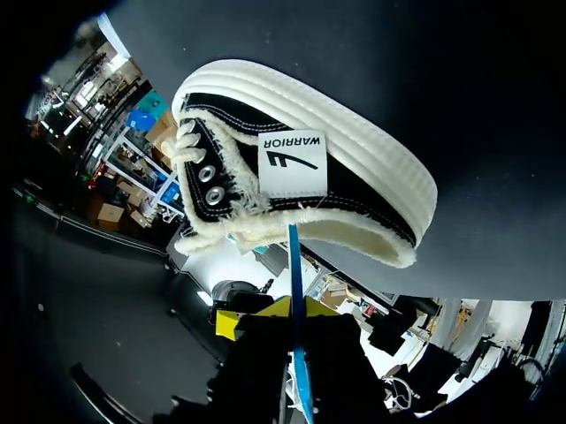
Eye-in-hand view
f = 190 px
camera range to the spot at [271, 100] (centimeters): 8.9
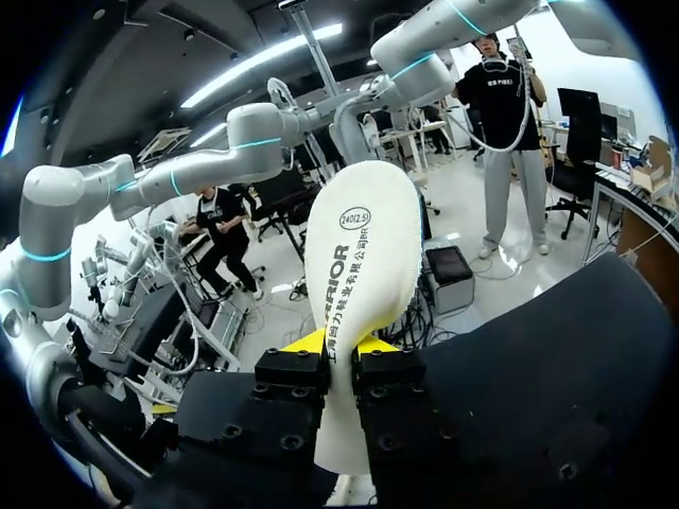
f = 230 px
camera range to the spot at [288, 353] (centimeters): 8.3
